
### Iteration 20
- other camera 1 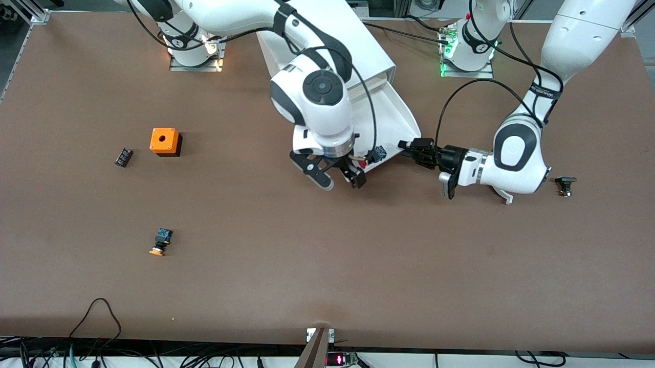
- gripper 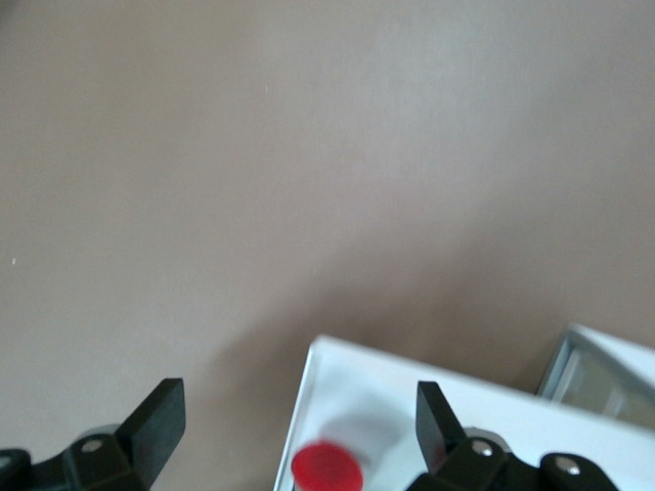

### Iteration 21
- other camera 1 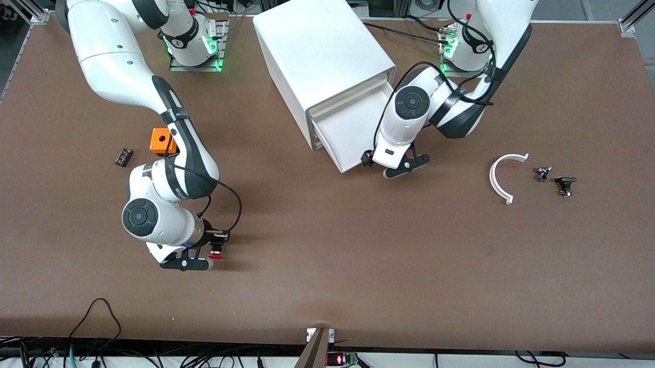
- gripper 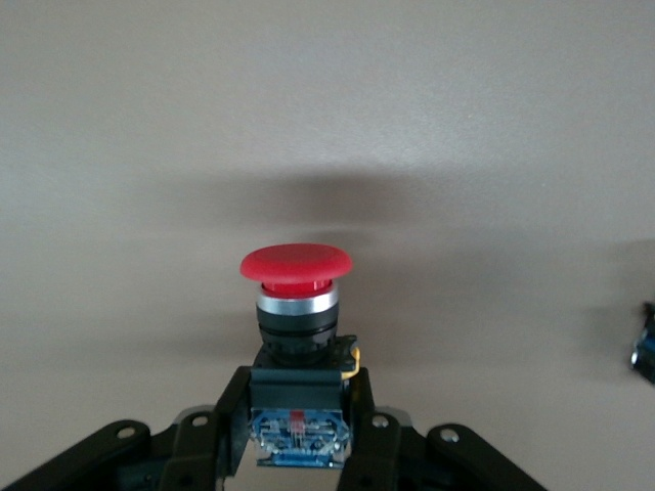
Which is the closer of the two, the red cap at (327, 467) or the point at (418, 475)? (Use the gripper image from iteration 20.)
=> the point at (418, 475)
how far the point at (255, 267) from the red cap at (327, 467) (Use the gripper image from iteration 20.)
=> 20.7 cm
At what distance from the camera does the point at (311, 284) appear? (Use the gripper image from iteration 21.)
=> 13.6 cm
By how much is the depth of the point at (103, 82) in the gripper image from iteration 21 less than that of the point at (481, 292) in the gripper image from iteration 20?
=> 13.0 cm
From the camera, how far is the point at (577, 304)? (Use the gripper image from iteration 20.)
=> 33.4 cm
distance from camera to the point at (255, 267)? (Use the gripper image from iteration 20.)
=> 37.3 cm
